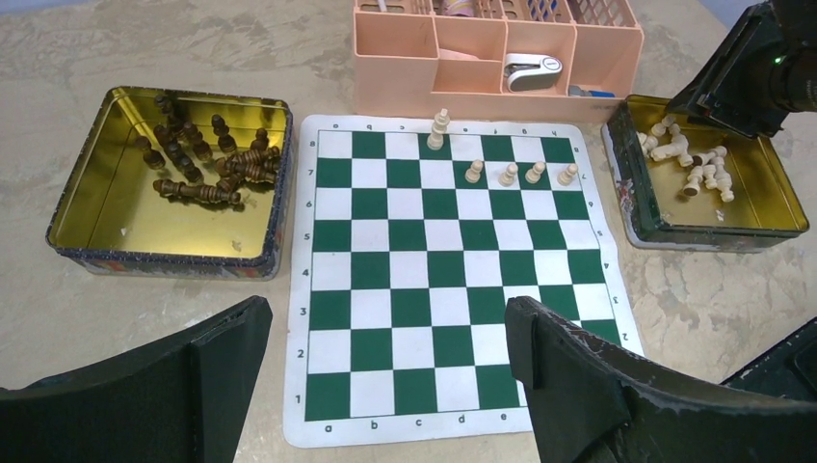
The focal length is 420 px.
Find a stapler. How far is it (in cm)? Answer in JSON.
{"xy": [532, 69], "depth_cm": 46.7}
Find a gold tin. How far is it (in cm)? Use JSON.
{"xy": [128, 231], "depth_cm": 38.2}
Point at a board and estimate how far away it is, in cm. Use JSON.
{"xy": [421, 245], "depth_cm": 41.4}
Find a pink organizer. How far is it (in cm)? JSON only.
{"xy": [412, 82], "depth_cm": 43.3}
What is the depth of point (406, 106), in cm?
46.5
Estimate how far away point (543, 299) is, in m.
0.41
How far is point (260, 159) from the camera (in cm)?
41.4
